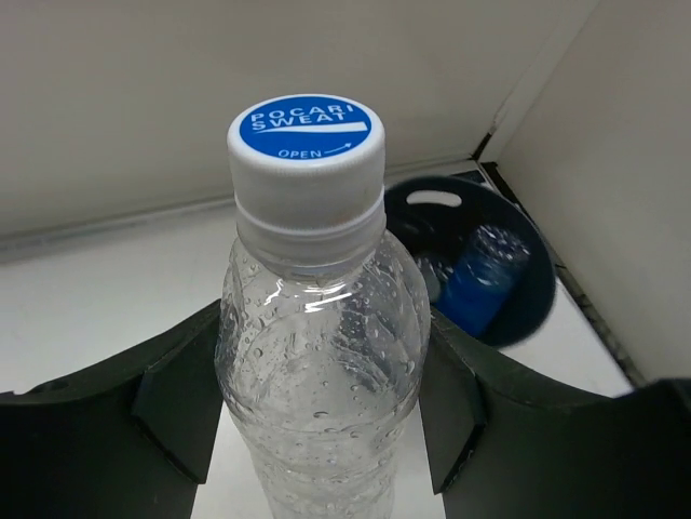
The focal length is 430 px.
Comparing the spot at <352, 257> and the spot at <105, 344>, the more distant object is the spot at <105, 344>.
Measured from the camera, the farther of the spot at <79, 369> and the spot at <44, 71> is the spot at <79, 369>.
The depth at the spot at <584, 134> is 687 mm.
The camera sees the spot at <592, 81> at a depth of 651 mm.
The camera is separated from the spot at <448, 294> by 465 mm.
